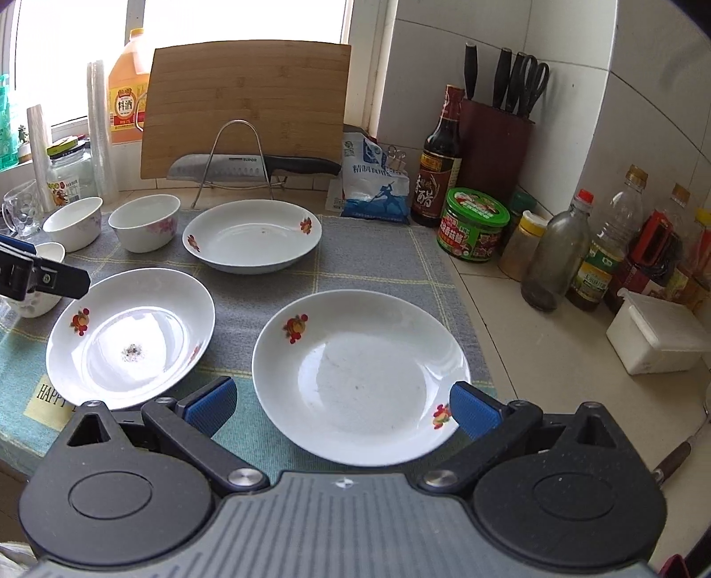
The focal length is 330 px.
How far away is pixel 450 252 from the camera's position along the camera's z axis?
486 mm

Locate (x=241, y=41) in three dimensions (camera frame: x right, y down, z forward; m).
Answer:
(-0.171, -0.442, 0.411)

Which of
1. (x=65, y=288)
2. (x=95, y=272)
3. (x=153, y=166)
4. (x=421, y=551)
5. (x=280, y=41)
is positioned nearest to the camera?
(x=421, y=551)

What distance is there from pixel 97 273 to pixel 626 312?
729mm

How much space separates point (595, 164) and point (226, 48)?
1.971 ft

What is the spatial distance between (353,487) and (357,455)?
0.176 meters

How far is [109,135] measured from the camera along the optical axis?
0.450 metres

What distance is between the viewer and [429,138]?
47.6 cm

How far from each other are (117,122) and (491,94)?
2.405 ft

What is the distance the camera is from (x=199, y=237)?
0.416 m

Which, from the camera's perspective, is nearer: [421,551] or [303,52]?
[421,551]

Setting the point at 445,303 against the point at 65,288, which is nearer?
the point at 65,288

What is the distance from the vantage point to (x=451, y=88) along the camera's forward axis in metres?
0.410

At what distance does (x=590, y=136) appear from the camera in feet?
1.027

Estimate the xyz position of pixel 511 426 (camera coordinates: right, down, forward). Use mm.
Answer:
(43, 31, 73)

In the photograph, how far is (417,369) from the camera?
0.310 meters

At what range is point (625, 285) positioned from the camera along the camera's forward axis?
1.284 ft

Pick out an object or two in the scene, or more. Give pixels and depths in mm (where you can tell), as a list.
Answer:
- white box (658,334)
- crumb stain (132,353): 278 mm
- green jar (473,229): 443 mm
- knife block (498,134): 442 mm
